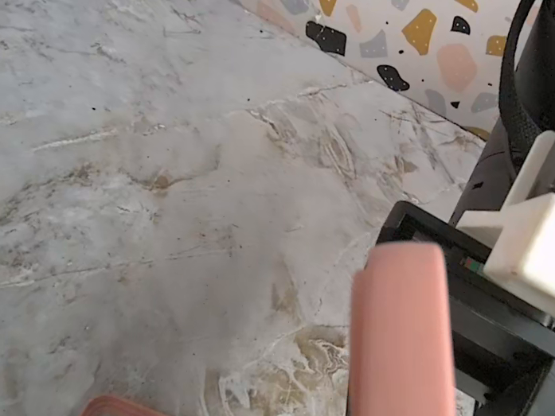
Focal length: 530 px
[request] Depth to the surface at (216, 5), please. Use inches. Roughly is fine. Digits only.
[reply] 27
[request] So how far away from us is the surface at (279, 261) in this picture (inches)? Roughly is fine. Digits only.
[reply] 19
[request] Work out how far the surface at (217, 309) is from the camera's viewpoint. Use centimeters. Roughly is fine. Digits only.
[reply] 45
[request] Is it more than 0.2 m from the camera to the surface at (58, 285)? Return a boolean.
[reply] True
